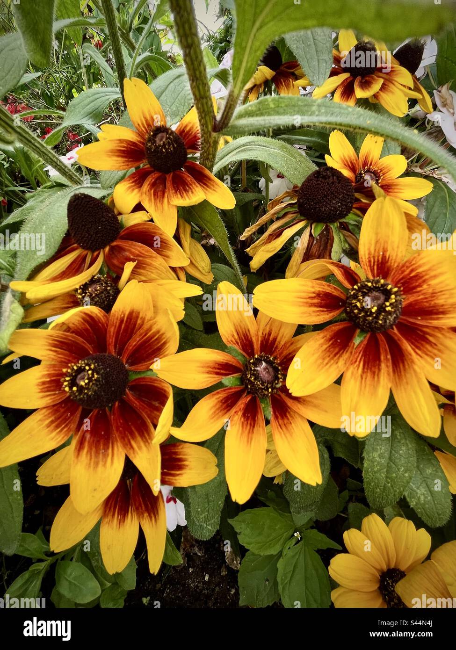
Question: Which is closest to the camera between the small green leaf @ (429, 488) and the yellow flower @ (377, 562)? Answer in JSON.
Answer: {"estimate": "small green leaf"}

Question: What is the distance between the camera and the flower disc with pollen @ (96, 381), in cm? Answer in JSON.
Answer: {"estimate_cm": 20.1}

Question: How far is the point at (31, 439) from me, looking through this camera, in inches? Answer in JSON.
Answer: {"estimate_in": 8.0}

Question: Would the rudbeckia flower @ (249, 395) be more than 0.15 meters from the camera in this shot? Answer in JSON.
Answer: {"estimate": true}

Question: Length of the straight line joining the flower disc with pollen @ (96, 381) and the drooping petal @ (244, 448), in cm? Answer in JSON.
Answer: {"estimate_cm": 6.2}

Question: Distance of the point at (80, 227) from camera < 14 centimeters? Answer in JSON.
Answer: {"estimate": false}

